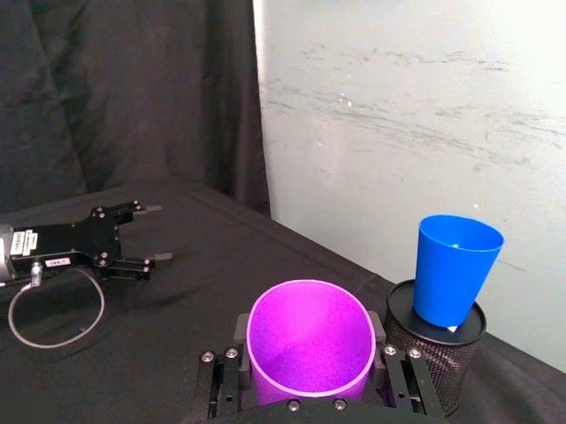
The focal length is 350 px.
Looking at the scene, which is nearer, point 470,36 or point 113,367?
point 113,367

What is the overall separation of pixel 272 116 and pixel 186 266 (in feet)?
2.015

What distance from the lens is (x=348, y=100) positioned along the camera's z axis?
79.3 centimetres

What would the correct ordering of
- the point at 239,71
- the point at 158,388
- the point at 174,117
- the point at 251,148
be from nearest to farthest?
1. the point at 158,388
2. the point at 174,117
3. the point at 239,71
4. the point at 251,148

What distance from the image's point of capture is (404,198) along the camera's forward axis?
29.81 inches

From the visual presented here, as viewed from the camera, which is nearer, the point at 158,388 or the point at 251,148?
the point at 158,388

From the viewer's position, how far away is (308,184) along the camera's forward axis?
0.981 m

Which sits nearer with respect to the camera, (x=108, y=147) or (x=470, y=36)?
(x=470, y=36)

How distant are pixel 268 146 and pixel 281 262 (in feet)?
1.951

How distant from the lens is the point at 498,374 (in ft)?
1.181

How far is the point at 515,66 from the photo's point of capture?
536 millimetres

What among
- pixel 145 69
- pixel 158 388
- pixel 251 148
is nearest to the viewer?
pixel 158 388

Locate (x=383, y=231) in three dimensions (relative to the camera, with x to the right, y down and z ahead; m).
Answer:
(0.240, 0.046, 0.829)

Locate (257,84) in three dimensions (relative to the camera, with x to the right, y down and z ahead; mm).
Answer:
(-68, -358, 969)

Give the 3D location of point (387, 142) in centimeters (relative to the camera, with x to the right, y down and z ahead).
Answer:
(22.7, -15.0, 74.7)

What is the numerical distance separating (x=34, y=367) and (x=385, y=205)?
68.7 centimetres

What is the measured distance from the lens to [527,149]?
0.556 metres

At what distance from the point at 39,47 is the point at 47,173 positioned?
237mm

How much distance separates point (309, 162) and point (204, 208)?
359 mm

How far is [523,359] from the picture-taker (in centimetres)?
38.1

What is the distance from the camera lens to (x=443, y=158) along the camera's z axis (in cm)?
66.5

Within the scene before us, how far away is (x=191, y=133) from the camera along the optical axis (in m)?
0.884

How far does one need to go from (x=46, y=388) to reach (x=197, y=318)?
163 mm
